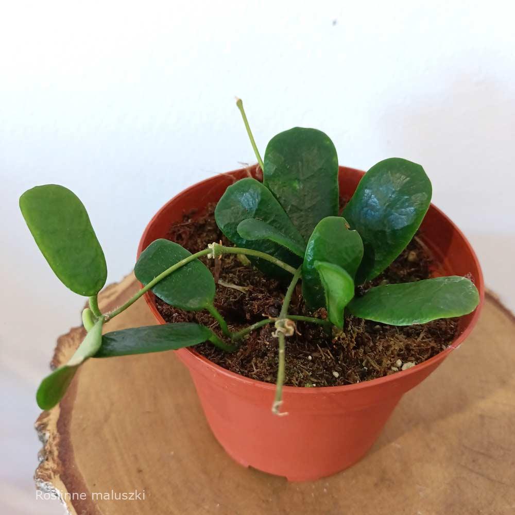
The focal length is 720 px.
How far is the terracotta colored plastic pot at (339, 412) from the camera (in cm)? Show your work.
Edges: (137, 252), (475, 252)
Actual span ≈ 13.5 cm
Span in the image = 475 - 137 = 338 px
Distance = focal length × actual span / span in the image = 720 × 13.5 / 338 = 28.8 cm
